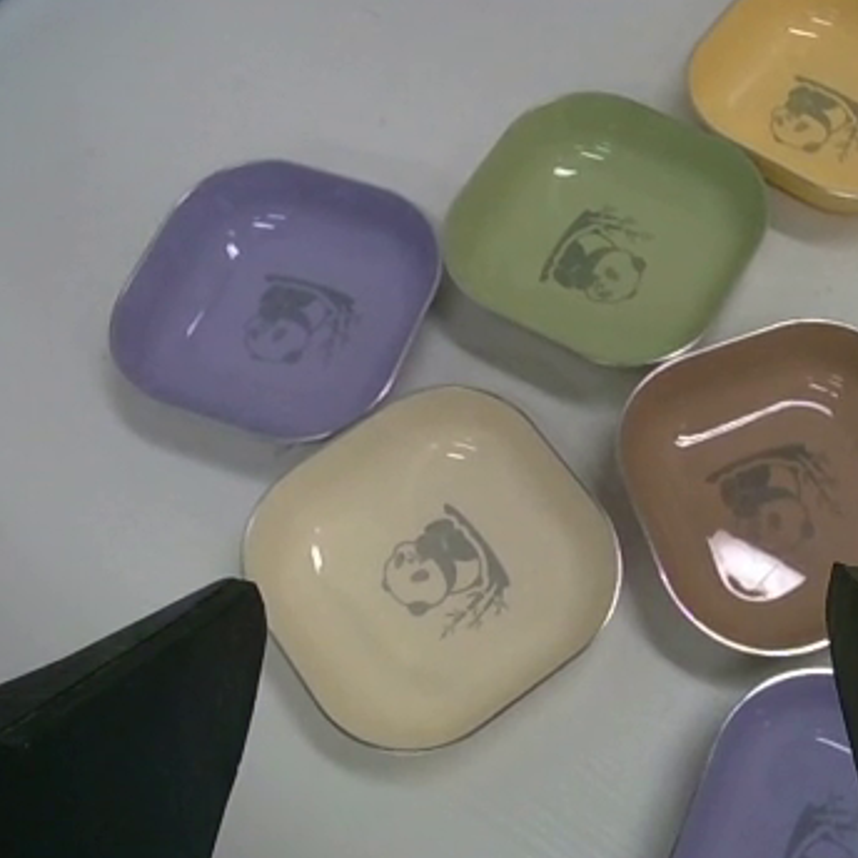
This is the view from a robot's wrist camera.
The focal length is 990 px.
1. Someone directly behind the camera, looking where it looks, wants to face the purple plate at [278, 298]. Should they turn left or right?
left
2. The brown plate at [786, 450] never gets reached by a sideways scan starting at the image centre if the scan goes which way, left or right?
left
